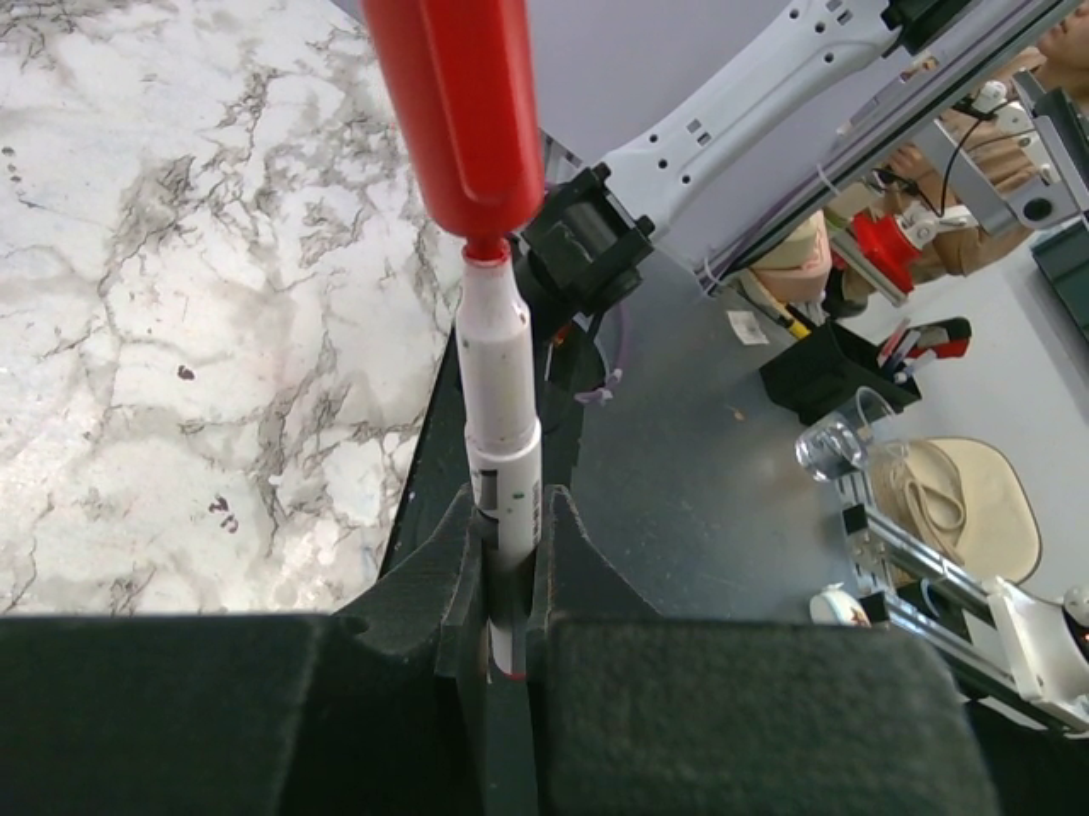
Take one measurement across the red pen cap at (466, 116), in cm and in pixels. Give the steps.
Real size ≈ 1.1 cm
Edge pixels: (400, 124), (535, 109)
Size in pixels = sqrt((535 - 400)^2 + (124 - 109)^2) = 136 px
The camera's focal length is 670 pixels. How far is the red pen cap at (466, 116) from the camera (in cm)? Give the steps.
Distance = focal length * real size / size in pixels = 670 * 1.1 / 136 = 5.4 cm
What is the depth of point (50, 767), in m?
0.029
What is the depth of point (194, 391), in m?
0.364
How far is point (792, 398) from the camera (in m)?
0.801
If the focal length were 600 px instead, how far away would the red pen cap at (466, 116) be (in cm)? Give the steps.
Distance = focal length * real size / size in pixels = 600 * 1.1 / 136 = 4.9 cm
